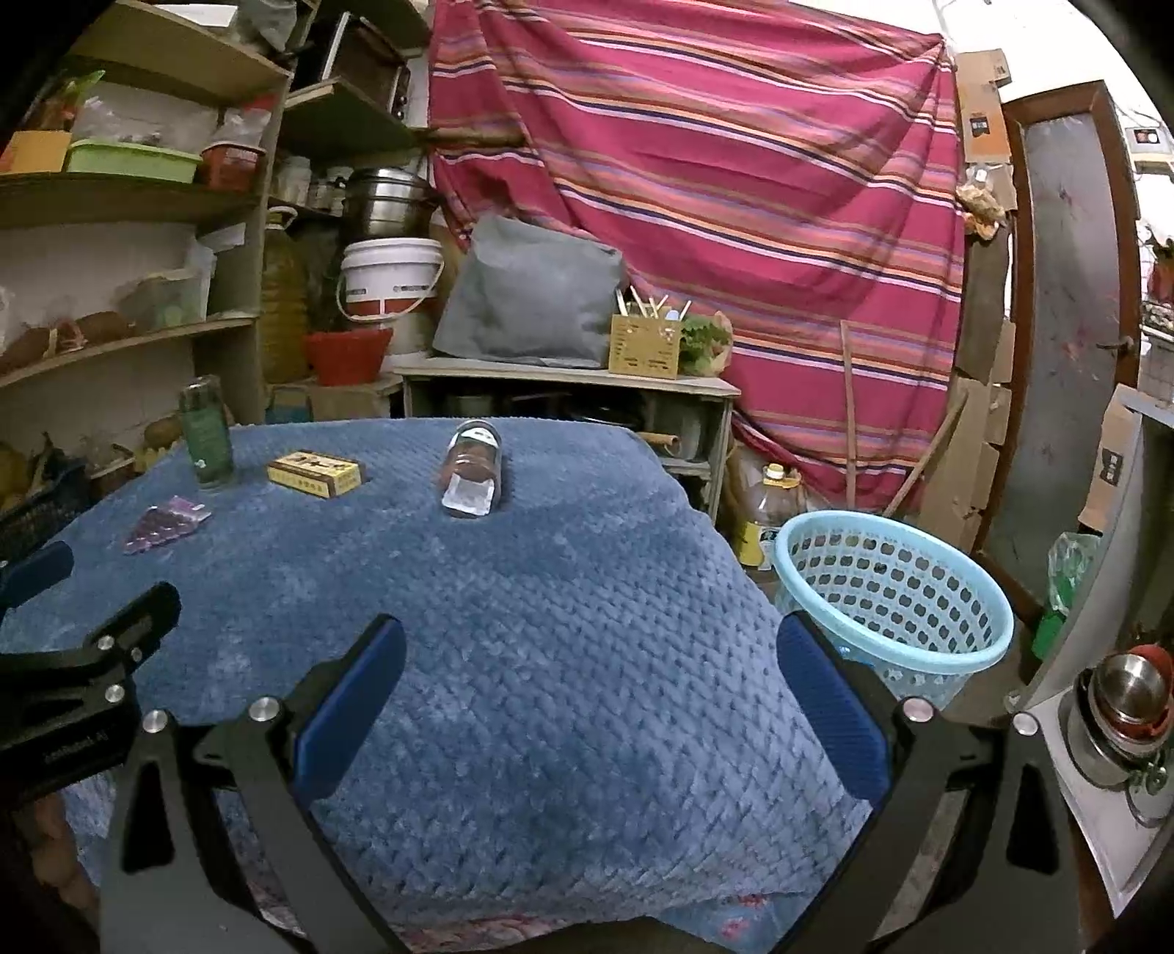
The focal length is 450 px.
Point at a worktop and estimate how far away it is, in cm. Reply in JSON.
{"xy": [551, 698], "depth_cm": 20.2}
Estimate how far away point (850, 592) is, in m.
0.450
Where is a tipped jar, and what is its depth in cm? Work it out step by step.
Position in the image: (474, 478)
Edge pixels: (442, 468), (500, 468)
Apparent span = 500 - 442 = 58 px
True span ≈ 5.4 cm
Depth = focal length × true span / apparent span = 450 × 5.4 / 58 = 41.9 cm
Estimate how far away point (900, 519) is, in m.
1.432
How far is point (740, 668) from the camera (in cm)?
22.0
